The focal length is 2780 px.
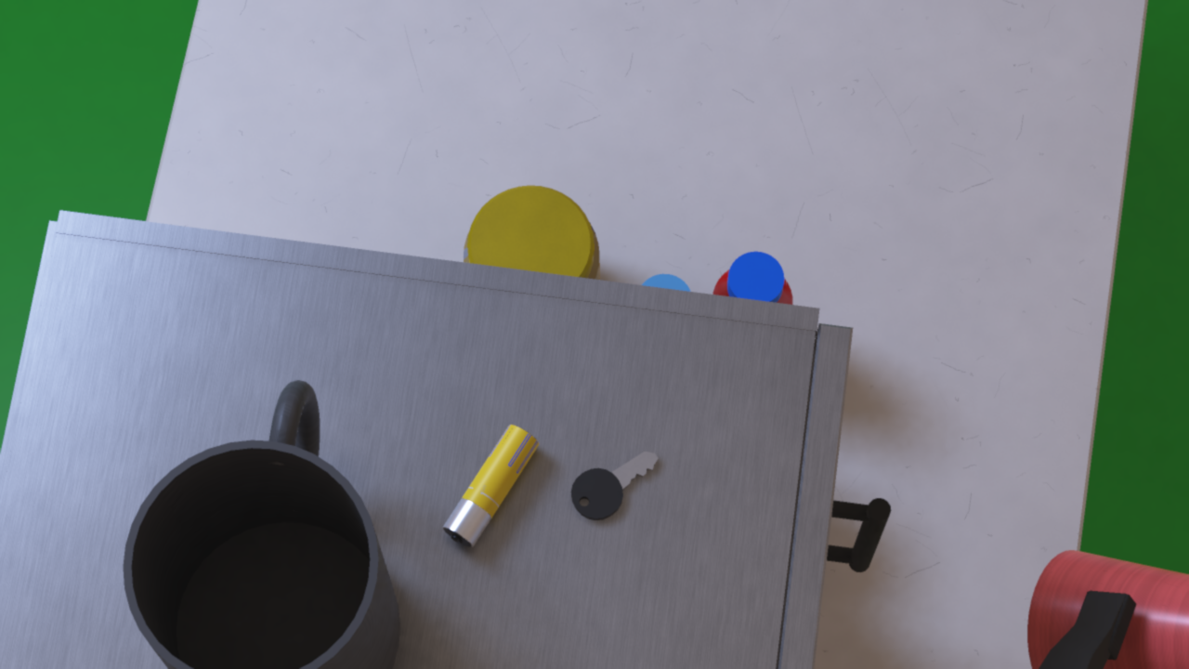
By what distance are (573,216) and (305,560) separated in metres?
0.455

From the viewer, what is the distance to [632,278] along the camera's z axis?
161.7 centimetres

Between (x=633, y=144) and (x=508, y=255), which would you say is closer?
(x=508, y=255)

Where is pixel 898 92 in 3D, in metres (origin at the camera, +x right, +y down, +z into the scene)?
(0.181, -0.144, 1.652)

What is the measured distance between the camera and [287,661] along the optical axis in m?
1.090

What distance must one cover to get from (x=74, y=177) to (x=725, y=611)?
160.1 centimetres

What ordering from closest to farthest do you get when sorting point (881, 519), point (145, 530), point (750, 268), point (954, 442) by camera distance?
1. point (145, 530)
2. point (881, 519)
3. point (750, 268)
4. point (954, 442)

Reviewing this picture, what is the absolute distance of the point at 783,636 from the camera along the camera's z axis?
43.21 inches

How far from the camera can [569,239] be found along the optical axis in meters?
1.515

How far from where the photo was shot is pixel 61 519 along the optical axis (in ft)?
3.650

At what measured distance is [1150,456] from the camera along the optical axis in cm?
250.2

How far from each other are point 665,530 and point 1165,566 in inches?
57.01

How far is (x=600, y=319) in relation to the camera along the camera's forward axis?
113.8cm

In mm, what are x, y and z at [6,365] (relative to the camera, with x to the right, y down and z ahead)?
(-534, 28, 2532)

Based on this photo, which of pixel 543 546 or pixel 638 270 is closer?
pixel 543 546

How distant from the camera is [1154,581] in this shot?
1231mm

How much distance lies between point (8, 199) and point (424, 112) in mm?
1032
